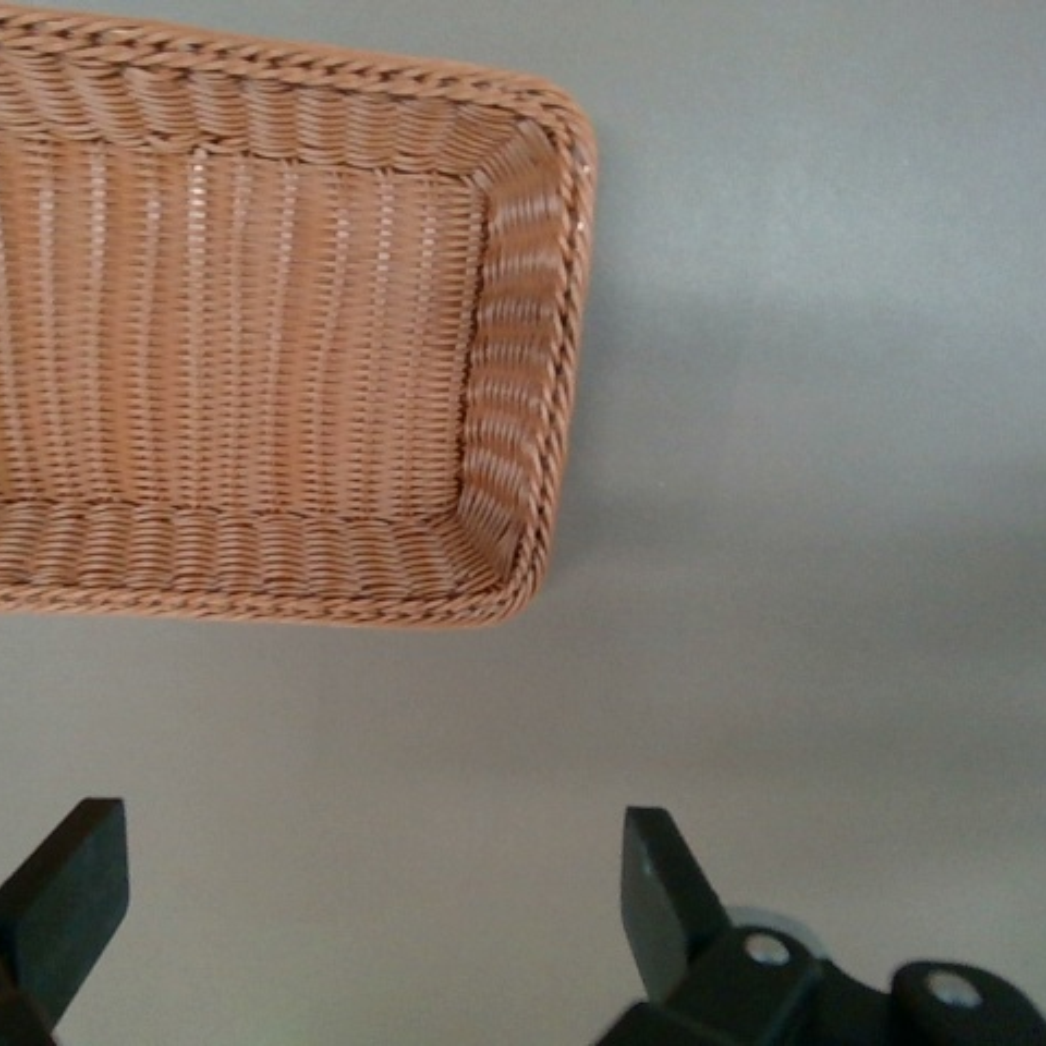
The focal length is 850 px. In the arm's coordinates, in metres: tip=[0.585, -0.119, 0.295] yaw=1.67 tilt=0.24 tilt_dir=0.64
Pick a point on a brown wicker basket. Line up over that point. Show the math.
Brown wicker basket: at (134, 317)
Where the gripper would land: (338, 492)
Offset right in the image ≈ -0.092 m
Offset up in the image ≈ 0.093 m
Image right, in the arm's axes = (cos(yaw), sin(yaw)) = (cos(1.67), sin(1.67)) = (-0.099, 0.995)
Image up, in the arm's axes = (-sin(yaw), cos(yaw)) = (-0.995, -0.099)
Move = offset right × image right + offset up × image up = -0.092 × (-0.099, 0.995) + 0.093 × (-0.995, -0.099) = (-0.083, -0.101) m
Goal = tip + move = (0.585, -0.119) + (-0.083, -0.101) = (0.502, -0.220) m
Distance to move = √((-0.083)² + (-0.101)²) = 0.131 m
Lined up before moving (within 0.02 m)? 0.131 ≥ 0.02, so no
